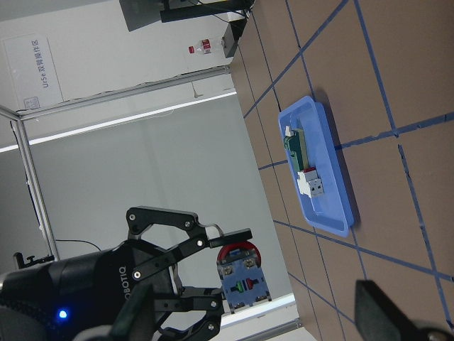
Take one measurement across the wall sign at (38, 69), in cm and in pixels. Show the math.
Real span ≈ 30.5 cm
Opposite edges: (11, 77), (54, 65)
Span in pixels = sqrt((54 - 11)^2 + (77 - 65)^2) = 45 px
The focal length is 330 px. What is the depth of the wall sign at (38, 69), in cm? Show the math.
Distance = focal length * real span / span in pixels = 330 * 30.5 / 45 = 223.7 cm
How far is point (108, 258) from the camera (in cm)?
26.8
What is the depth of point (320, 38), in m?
0.67
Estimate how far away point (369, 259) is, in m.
0.73
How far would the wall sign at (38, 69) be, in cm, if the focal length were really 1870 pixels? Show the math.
Distance = focal length * real span / span in pixels = 1870 * 30.5 / 45 = 1267.4 cm
